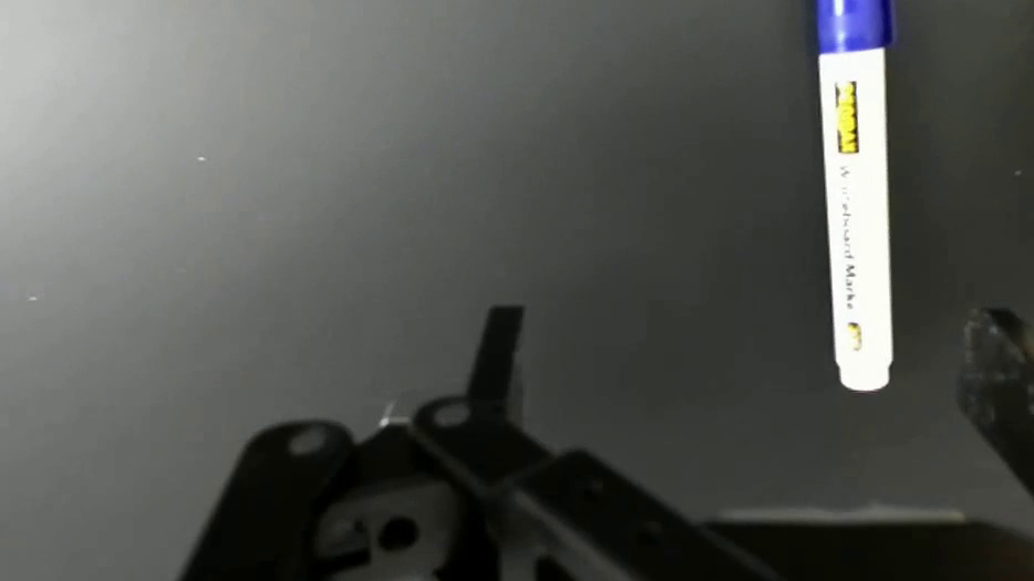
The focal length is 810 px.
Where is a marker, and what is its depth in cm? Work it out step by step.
Pixel: (859, 194)
Edges: (823, 145), (887, 142)
Size in the image = √((887 - 823)² + (145 - 142)²) = 64 px
True size ≈ 1.6 cm
Distance from the camera = focal length · true size / size in the image = 810 · 1.6 / 64 = 20.2 cm
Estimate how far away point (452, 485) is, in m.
0.106
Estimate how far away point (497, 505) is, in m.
0.094
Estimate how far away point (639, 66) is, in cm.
21.9
